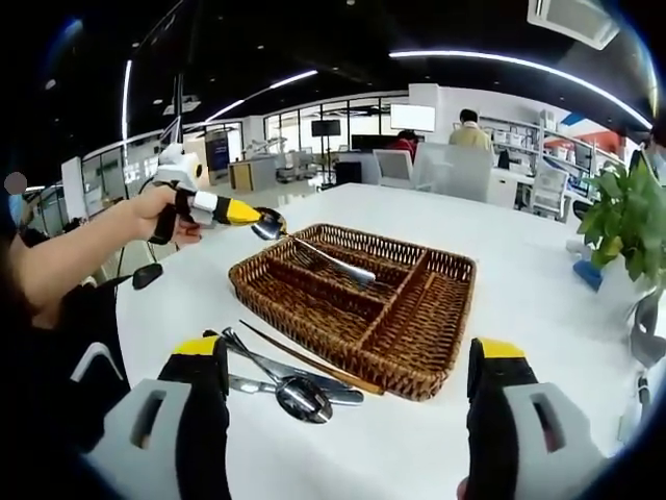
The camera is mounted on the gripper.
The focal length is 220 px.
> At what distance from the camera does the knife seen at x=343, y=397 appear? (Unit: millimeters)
191 millimeters from the camera.
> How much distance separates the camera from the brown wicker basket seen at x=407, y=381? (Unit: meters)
It's 0.177 meters away.
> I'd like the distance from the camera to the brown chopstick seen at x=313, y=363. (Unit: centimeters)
I'd say 23.3 centimeters.
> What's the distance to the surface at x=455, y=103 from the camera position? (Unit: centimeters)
About 361.9 centimeters.
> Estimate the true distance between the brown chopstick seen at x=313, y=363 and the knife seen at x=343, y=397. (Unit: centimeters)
Around 5.9 centimeters, point to point.
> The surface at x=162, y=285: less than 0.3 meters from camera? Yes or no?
No
